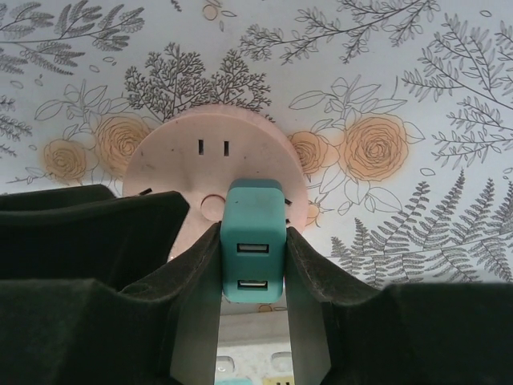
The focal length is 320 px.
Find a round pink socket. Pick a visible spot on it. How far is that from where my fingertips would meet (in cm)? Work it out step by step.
Where the fingertips would meet: pixel (254, 231), depth ≈ 14.9 cm
Round pink socket: pixel (212, 146), depth ≈ 15.5 cm
Ahead = object depth - fingertip depth = 15.5 - 14.9 = 0.6 cm
Right of the fingertips ≈ -2.1 cm
Down from the fingertips ≈ -4.1 cm
Total distance = √(ahead² + right² + down²) = √(0.6² + (-2.1)² + (-4.1)²) = 4.6 cm
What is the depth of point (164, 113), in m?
0.18
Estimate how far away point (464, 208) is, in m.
0.20
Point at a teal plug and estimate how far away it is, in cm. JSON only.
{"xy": [253, 228], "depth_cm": 12.3}
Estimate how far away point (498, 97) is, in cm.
17.0
